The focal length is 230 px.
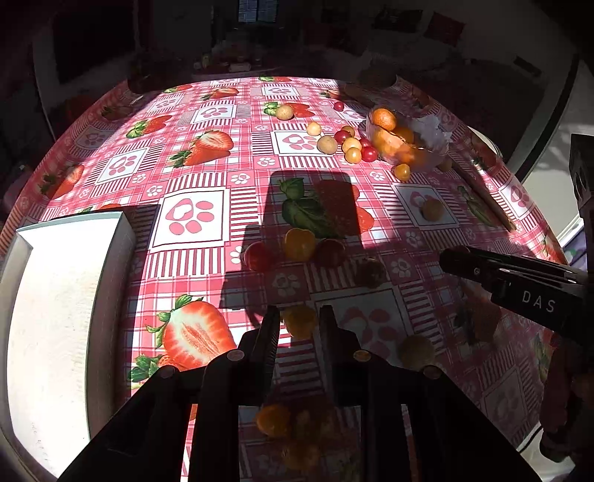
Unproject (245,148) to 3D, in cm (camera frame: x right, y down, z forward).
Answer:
(-6.5, -12.7, 25.5)

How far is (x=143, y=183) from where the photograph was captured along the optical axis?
209mm

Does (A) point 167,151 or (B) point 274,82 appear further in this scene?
(B) point 274,82

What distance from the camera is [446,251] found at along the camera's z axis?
14.9 centimetres

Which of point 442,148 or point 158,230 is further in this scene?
point 442,148

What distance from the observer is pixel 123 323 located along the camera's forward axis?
128mm

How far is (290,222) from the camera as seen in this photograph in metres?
0.20

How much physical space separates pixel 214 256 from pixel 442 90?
1.37m

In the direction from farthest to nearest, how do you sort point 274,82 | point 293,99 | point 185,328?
1. point 274,82
2. point 293,99
3. point 185,328

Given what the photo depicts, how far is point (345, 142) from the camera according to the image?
25.6 centimetres

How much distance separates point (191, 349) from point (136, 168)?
0.24 metres

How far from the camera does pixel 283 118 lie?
30.1 centimetres

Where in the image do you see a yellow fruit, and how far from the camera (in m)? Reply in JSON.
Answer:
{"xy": [299, 322], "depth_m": 0.132}

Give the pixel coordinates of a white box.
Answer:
[55, 296]

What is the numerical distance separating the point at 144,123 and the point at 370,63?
1461mm

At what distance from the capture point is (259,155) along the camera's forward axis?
0.814ft

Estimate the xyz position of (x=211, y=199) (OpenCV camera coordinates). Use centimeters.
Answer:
(-8.3, -5.0, 20.2)

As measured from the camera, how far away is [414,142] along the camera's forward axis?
28.9cm

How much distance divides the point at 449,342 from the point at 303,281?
0.432 ft
